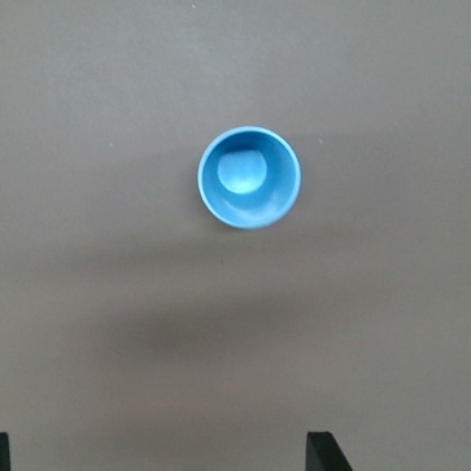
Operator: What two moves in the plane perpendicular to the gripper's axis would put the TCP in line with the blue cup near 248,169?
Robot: right 6.5 centimeters; up 11.5 centimeters
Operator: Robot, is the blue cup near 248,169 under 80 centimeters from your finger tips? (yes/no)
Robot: yes
